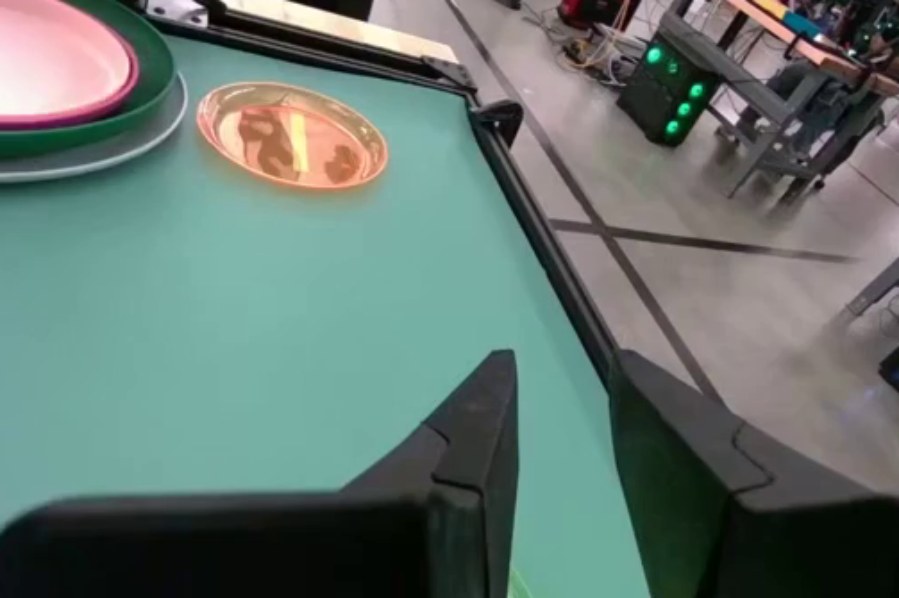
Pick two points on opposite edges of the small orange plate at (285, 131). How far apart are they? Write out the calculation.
Actual span ≈ 16.0 cm
Edge pixels: (199, 105), (384, 166)
Span in the image = √((384 - 199)² + (166 - 105)²) = 195 px
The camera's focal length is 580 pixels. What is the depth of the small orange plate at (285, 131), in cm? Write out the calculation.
Depth = focal length × actual span / span in the image = 580 × 16.0 / 195 = 47.6 cm
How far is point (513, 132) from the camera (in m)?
0.706
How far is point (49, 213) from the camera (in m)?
0.357
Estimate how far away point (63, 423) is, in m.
0.274
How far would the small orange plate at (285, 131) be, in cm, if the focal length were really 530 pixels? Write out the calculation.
Depth = focal length × actual span / span in the image = 530 × 16.0 / 195 = 43.5 cm
